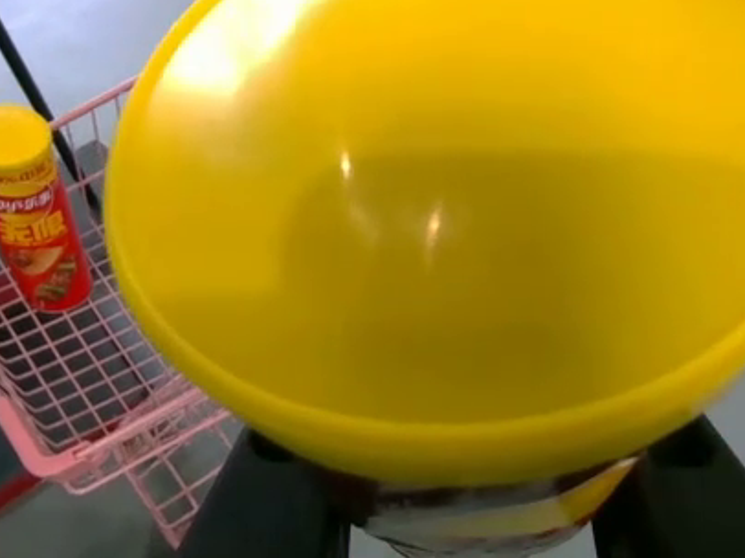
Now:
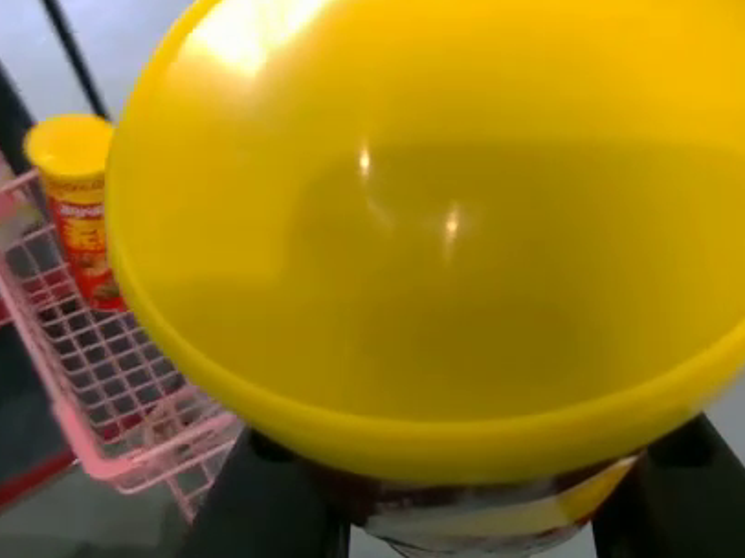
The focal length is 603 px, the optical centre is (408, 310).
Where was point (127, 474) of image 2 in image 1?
[73, 471]
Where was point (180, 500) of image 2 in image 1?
[154, 513]
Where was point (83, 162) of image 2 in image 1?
[11, 152]
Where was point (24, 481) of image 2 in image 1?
out of view
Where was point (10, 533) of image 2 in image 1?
out of view
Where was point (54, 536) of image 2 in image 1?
[30, 555]
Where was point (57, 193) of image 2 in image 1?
out of view
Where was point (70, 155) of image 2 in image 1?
out of view
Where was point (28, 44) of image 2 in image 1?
out of view
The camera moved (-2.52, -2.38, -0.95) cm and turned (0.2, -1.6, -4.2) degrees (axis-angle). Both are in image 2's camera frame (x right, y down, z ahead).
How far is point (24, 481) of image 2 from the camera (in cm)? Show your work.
Match in image 1: out of view, so can't triangulate
Depth by eye ~ 102.1 cm
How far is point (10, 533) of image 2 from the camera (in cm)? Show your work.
Match in image 1: out of view, so can't triangulate
Depth by eye ~ 105.4 cm
